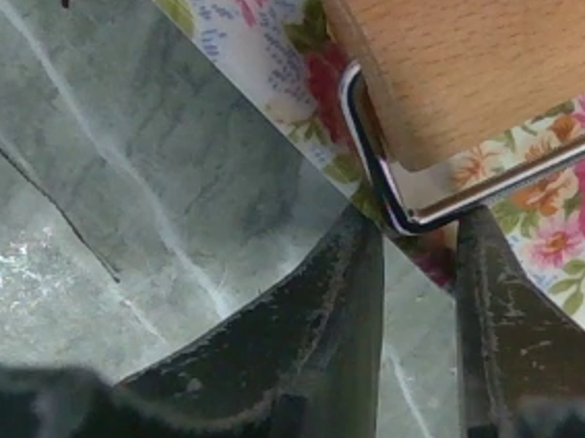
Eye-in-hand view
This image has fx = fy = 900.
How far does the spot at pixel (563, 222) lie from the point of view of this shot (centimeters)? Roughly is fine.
16 cm from the camera.
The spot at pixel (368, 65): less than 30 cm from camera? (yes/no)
Yes.
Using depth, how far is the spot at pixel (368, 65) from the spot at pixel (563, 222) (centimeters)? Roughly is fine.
~7 cm
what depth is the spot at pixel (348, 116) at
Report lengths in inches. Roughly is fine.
Depth: 5 in.
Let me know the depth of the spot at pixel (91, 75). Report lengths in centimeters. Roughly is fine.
About 13 cm.
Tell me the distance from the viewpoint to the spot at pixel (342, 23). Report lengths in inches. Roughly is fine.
Around 4 in.
